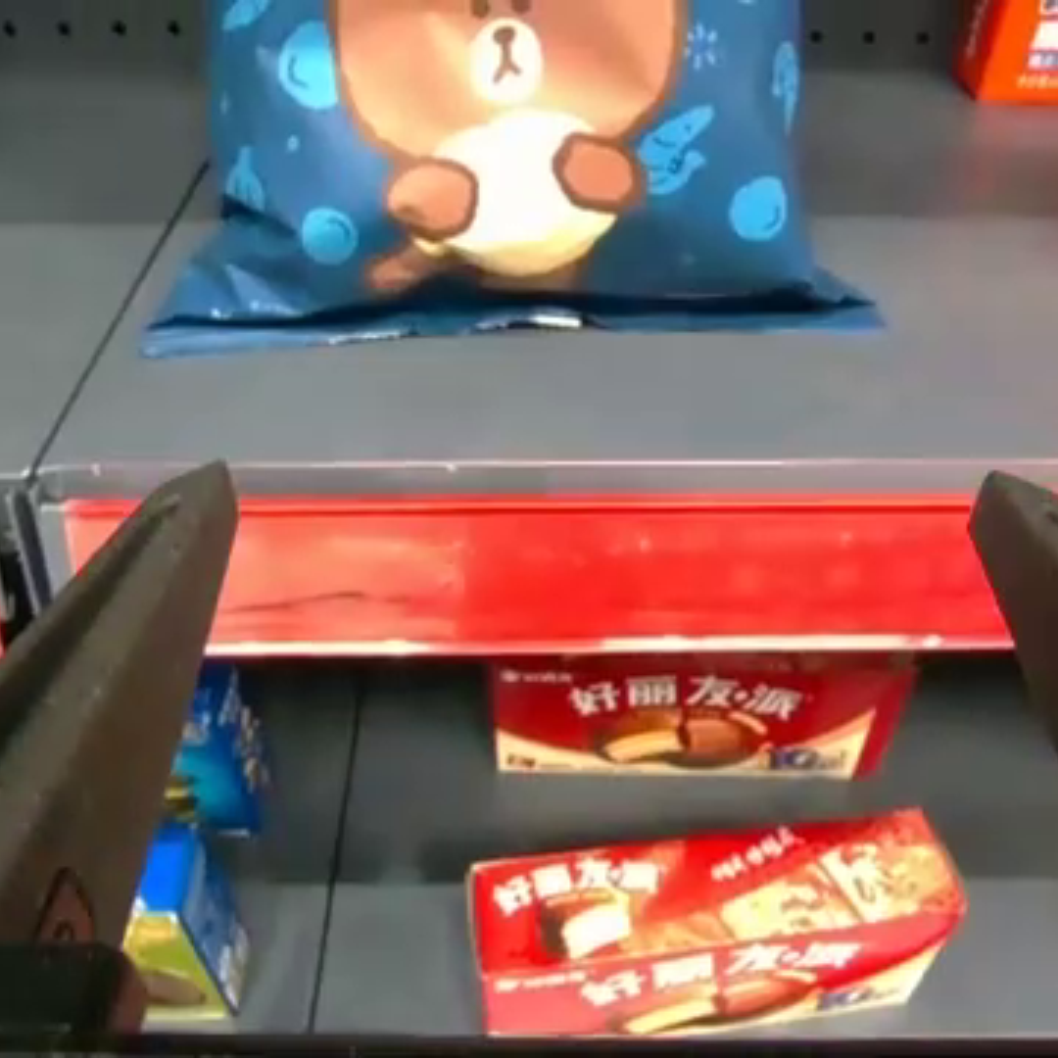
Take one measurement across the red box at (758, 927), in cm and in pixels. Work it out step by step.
Real size ~ 24.7 cm
Edge pixels: (481, 961), (965, 902)
Size in the image = sqrt((965 - 481)**2 + (961 - 902)**2) = 488 px
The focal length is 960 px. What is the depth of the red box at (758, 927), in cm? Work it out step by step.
Depth = focal length * real size / size in the image = 960 * 24.7 / 488 = 48.6 cm
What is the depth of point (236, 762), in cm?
56.3
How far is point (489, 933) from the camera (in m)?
0.467
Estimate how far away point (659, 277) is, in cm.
28.2
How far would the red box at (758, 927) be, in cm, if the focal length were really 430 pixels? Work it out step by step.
Depth = focal length * real size / size in the image = 430 * 24.7 / 488 = 21.8 cm
